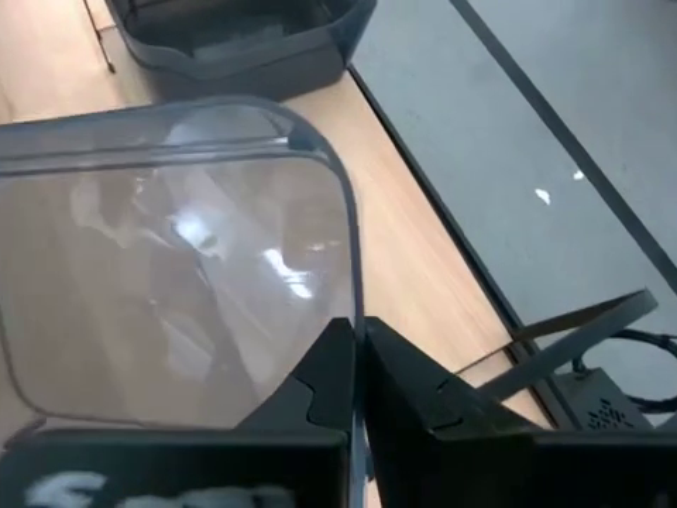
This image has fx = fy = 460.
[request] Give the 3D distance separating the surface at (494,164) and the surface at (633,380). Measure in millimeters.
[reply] 735 millimeters.
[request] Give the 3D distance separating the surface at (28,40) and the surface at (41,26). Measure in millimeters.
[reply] 20 millimeters.
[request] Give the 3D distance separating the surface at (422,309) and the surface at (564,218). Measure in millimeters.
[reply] 1315 millimeters.
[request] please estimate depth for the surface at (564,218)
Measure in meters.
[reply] 1.481 meters.
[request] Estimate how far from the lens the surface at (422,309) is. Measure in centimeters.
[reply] 34.8 centimeters.
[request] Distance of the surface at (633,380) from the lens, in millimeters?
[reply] 1195 millimeters.
